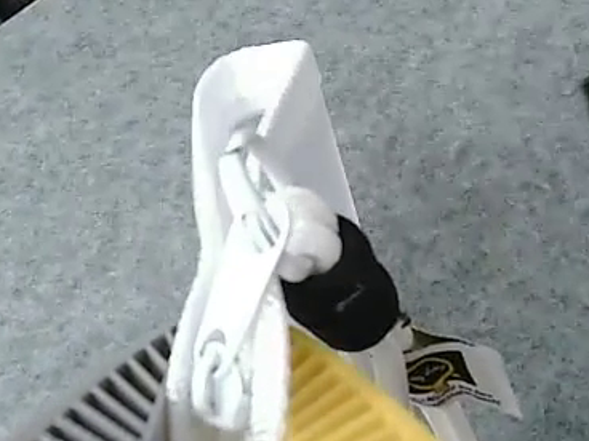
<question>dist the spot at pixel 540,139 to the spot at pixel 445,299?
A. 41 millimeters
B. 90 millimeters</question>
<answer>B. 90 millimeters</answer>
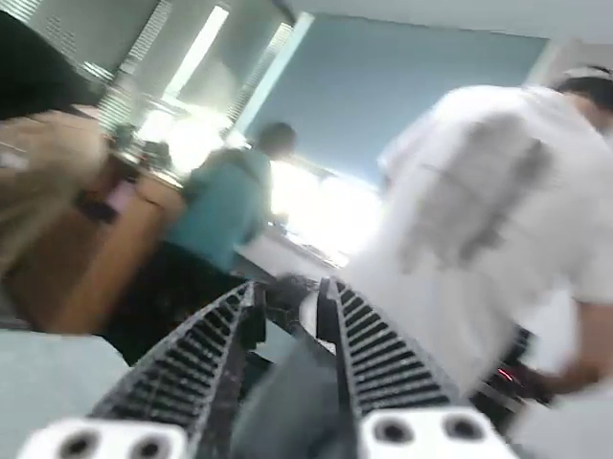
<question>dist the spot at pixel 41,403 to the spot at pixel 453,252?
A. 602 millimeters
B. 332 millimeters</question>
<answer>A. 602 millimeters</answer>
